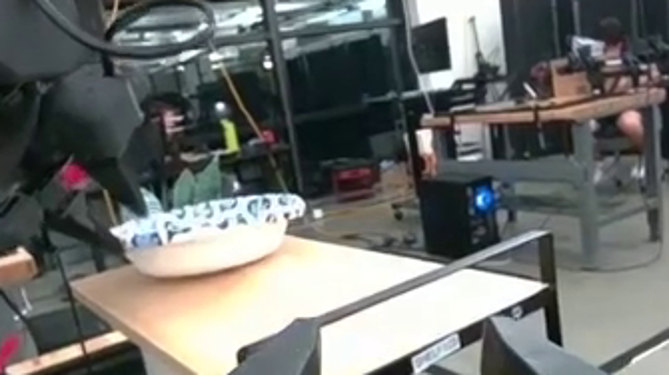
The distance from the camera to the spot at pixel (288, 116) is 16 ft.
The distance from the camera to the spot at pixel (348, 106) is 17 ft.
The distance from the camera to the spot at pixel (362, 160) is 17 ft.
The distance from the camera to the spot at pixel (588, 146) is 10 ft.
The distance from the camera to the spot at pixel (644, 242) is 11 ft.
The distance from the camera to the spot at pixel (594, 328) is 8 ft.
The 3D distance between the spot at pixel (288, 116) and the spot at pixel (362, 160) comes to 2 ft.
